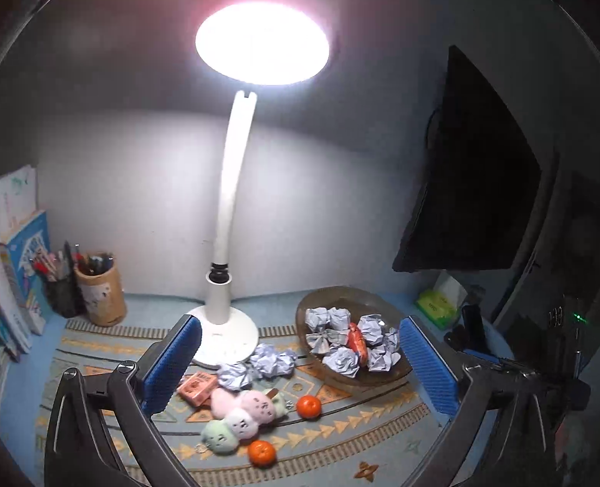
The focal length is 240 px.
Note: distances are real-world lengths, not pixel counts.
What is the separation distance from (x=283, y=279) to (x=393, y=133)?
41.8 centimetres

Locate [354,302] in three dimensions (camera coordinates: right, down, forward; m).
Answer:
(0.130, 0.141, 0.545)

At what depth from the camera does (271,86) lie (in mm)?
343

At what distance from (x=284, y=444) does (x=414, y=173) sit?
62.2cm

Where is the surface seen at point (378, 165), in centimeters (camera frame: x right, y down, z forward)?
(17.2, -17.2, 47.9)

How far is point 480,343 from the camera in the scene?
0.390 m

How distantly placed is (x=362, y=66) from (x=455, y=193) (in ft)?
1.108

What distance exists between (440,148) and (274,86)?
1.099 feet

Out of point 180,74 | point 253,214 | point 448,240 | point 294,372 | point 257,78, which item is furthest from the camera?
point 448,240

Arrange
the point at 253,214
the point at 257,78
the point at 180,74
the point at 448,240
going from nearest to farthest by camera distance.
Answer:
the point at 257,78, the point at 180,74, the point at 253,214, the point at 448,240

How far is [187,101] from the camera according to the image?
1.006ft

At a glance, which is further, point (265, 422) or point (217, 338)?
point (217, 338)

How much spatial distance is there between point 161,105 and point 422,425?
2.387 feet

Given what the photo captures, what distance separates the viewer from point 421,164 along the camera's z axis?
0.515 metres

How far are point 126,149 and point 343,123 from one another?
0.405 meters

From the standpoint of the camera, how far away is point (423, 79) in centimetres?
41.0

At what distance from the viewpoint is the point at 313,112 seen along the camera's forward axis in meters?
0.386

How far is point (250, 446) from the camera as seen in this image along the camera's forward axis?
0.219m

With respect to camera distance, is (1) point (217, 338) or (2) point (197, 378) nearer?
(2) point (197, 378)

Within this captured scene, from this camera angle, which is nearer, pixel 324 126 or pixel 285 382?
pixel 285 382

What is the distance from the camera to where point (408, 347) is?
9.5 cm

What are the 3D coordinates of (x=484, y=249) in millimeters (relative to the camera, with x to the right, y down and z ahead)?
(587, 14, 583)

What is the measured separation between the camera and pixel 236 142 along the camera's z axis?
0.296 metres
